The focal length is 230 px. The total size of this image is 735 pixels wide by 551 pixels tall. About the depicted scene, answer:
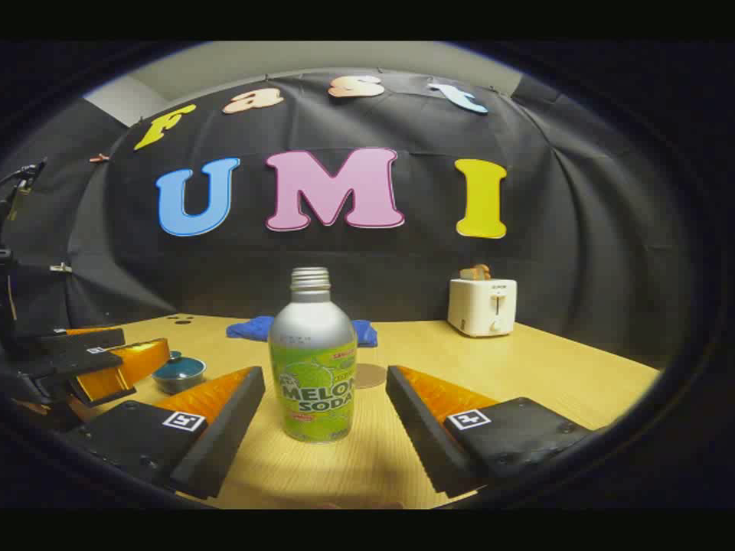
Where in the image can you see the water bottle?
[312,360]

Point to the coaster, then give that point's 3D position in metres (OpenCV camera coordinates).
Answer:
(371,375), at (0.012, 0.167, 0.317)

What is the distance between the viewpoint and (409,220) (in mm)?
597

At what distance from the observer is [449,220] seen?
60.5 cm

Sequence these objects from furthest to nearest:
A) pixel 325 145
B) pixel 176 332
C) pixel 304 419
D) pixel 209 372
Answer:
pixel 325 145 > pixel 176 332 > pixel 209 372 > pixel 304 419

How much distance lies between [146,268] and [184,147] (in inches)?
20.15

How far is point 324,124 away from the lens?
52.6 cm

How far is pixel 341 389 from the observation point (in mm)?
154

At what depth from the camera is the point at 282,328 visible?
0.147 meters

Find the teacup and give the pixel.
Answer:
[179, 373]

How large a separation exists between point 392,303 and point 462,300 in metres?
0.197

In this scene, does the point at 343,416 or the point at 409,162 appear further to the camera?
the point at 409,162

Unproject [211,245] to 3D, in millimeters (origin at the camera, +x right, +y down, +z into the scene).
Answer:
(-448, -113, 561)

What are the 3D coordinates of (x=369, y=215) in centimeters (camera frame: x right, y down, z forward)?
(1.0, -17.7, 58.5)

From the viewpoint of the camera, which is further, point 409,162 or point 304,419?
point 409,162

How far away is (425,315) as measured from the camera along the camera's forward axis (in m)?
0.651

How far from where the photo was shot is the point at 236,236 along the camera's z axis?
56.3 cm

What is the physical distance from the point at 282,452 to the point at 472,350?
0.392 metres

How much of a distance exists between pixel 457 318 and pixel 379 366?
1.004 feet

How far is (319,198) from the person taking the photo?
1.850 ft
